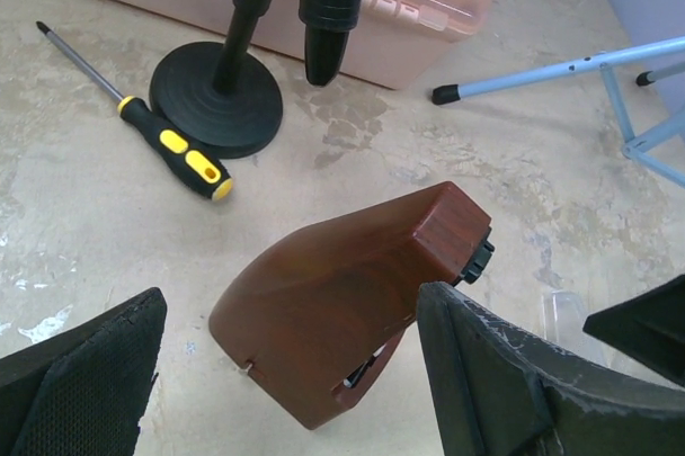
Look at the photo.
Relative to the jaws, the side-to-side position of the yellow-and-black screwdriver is 8.3 cm to the left.
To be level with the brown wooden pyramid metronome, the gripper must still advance 4.3 cm.
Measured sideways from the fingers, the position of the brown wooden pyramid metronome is 0.3 cm to the right.
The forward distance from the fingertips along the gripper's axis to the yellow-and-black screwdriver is 17.5 cm.
